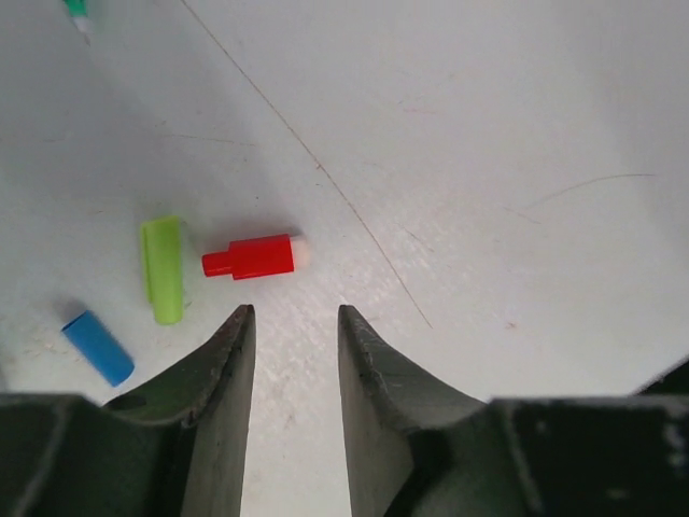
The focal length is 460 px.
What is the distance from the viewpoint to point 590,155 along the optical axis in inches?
7.67

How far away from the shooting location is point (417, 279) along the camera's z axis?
0.641ft

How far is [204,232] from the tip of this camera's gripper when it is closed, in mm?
54

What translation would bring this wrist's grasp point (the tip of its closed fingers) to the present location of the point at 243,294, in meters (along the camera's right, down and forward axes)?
(-0.025, -0.004, 0.035)

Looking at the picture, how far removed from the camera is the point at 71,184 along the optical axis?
0.16 metres

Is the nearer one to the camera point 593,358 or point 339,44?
point 339,44

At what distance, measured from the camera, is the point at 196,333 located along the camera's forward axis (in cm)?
18.4

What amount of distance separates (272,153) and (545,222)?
11.6 centimetres

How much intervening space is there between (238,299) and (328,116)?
7.9 centimetres

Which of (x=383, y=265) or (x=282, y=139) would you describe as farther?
(x=383, y=265)

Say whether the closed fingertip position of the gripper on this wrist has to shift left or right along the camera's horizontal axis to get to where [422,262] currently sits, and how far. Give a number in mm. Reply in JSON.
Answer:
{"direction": "right", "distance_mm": 47}

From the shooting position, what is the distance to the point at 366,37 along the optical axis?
0.17 m

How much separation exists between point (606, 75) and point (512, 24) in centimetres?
4.4

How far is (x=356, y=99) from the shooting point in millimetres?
172

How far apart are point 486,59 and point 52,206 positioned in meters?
0.17

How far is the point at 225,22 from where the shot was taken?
0.16 meters

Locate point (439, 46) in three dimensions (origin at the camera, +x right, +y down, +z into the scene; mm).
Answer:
(34, -77, 172)

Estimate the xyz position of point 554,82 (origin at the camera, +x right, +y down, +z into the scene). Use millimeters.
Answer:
(80, -67, 184)

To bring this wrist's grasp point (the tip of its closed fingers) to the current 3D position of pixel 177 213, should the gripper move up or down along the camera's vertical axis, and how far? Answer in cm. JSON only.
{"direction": "up", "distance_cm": 3.5}

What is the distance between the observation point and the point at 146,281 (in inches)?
6.75

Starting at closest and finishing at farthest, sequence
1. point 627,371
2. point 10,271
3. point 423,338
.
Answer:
point 10,271, point 423,338, point 627,371

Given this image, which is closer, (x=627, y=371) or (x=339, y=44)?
(x=339, y=44)

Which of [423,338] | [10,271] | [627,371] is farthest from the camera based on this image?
[627,371]

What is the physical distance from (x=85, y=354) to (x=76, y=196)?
6.0 centimetres

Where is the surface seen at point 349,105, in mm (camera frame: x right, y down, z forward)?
(1, -57, 172)

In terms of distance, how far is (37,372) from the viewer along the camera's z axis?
176mm
